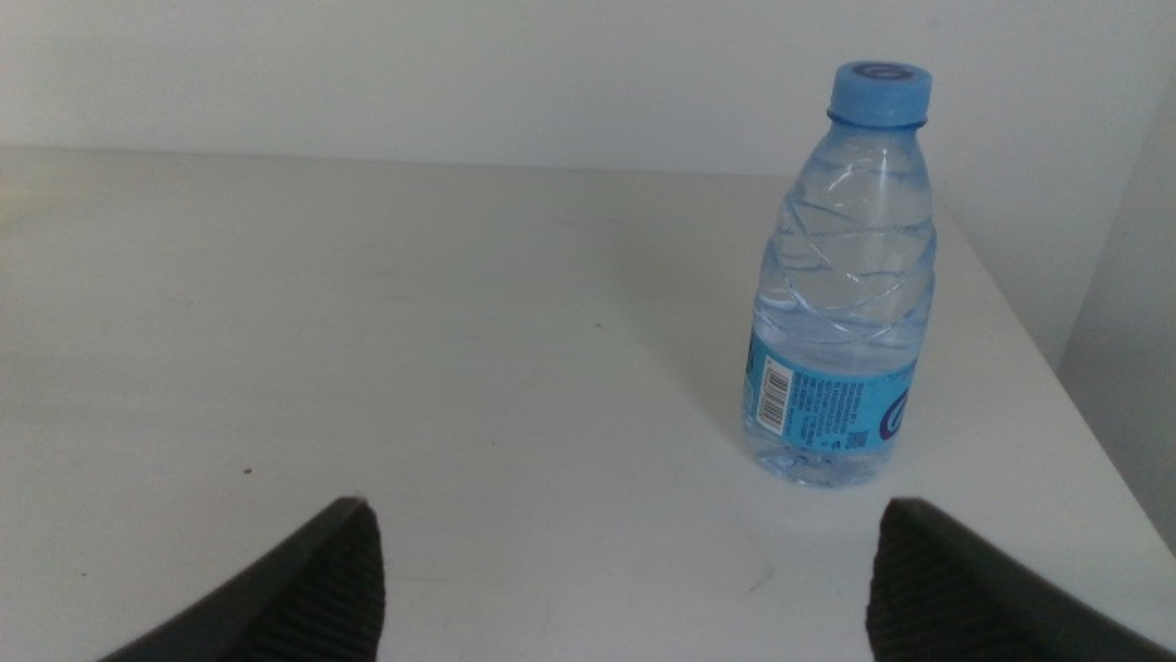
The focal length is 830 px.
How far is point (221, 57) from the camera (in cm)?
60.7
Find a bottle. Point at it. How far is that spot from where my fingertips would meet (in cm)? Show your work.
Where the fingertips would meet: at (634, 551), depth ≈ 11.9 cm
Bottle: at (848, 274), depth ≈ 29.5 cm
Ahead = object depth - fingertip depth = 29.5 - 11.9 = 17.6 cm
Right of the fingertips ≈ 8.5 cm
Down from the fingertips ≈ -5.1 cm
Straight-line distance = √(ahead² + right² + down²) = √(17.6² + 8.5² + (-5.1)²) = 20.2 cm
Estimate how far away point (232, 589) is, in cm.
8.8
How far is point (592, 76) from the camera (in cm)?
59.7
